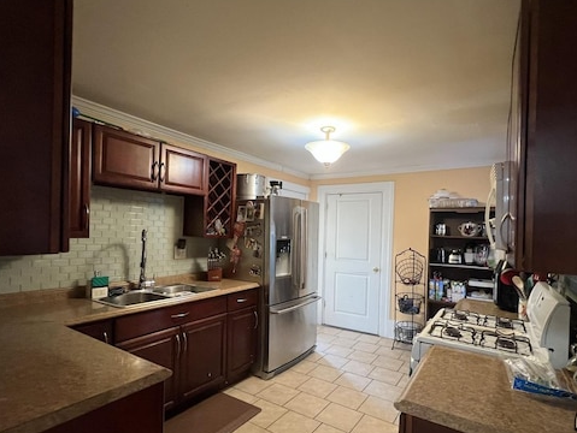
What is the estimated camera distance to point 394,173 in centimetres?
414

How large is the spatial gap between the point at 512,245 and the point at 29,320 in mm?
2366

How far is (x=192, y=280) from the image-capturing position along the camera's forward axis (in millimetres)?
3169

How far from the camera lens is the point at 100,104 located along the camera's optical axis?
2.48 m

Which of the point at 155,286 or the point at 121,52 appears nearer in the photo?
the point at 121,52

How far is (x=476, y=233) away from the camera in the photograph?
11.0ft

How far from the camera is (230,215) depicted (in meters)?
3.22

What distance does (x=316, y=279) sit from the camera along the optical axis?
3.64 meters

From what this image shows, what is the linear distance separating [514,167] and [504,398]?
31.1 inches

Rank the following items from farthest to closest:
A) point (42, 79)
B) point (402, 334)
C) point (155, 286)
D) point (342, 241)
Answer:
point (342, 241)
point (402, 334)
point (155, 286)
point (42, 79)

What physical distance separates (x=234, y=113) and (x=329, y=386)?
2.49m

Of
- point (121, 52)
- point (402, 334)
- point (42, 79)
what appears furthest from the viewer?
point (402, 334)

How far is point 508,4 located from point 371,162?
107 inches

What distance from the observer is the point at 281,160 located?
158 inches

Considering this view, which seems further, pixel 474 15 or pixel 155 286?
pixel 155 286

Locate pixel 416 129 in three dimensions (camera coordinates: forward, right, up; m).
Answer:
(2.59, 1.10, 0.73)

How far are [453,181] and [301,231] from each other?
6.77 ft

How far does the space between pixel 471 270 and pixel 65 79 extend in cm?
401

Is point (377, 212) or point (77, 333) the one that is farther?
point (377, 212)

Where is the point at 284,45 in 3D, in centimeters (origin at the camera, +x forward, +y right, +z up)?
(155, -1, 82)

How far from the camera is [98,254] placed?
2.58 metres

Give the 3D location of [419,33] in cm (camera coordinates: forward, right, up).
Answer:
(139, 60, 81)

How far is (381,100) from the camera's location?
6.81ft
